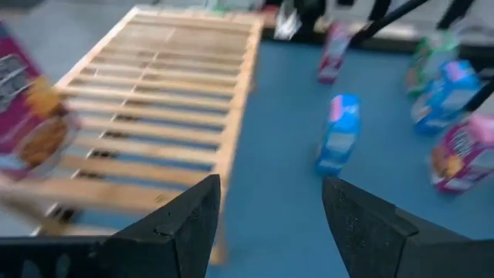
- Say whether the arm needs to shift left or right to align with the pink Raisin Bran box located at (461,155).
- right
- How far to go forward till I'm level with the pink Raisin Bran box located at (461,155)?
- around 0.257 metres
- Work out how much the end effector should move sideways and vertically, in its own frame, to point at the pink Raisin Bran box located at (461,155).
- right: 0.319 metres; down: 0.096 metres
